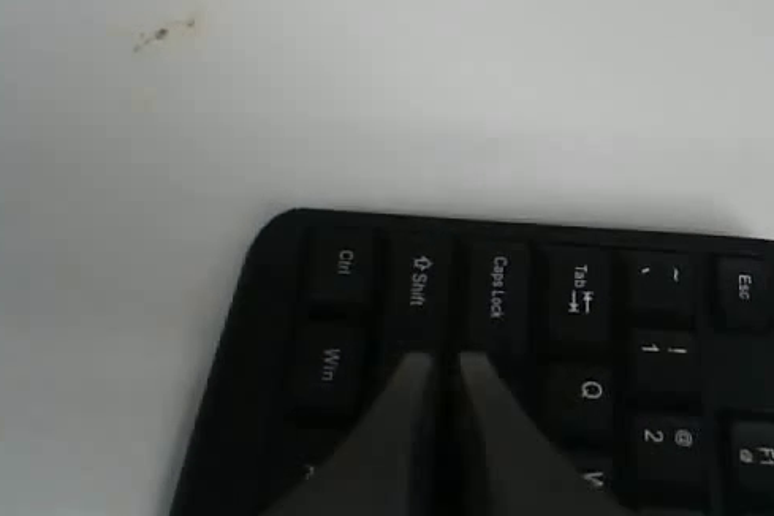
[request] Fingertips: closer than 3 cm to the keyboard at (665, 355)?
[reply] no
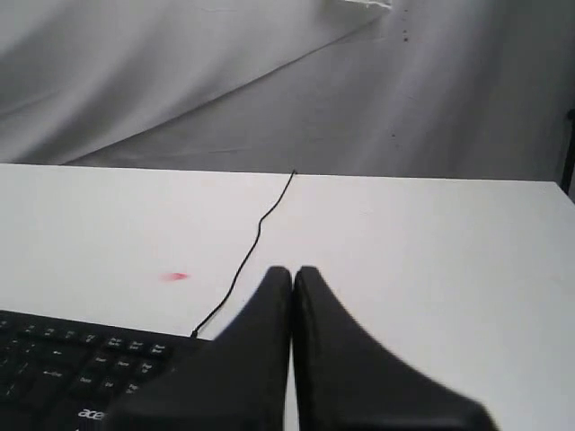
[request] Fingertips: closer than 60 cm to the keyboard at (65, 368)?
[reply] yes
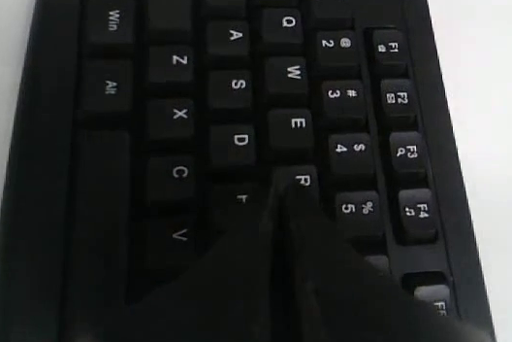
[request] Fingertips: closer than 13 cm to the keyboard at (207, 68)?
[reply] yes
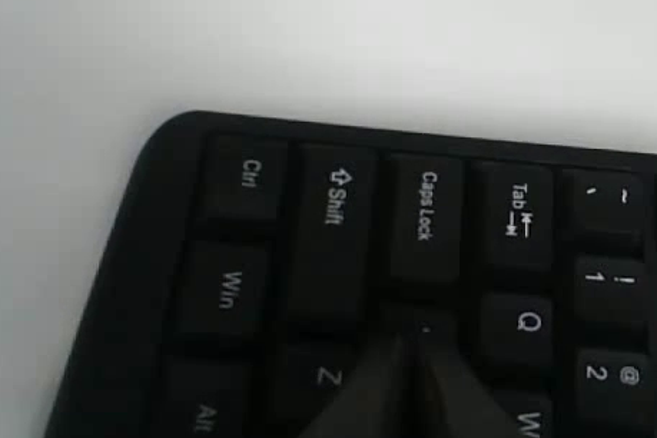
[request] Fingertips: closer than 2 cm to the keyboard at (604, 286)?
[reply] no
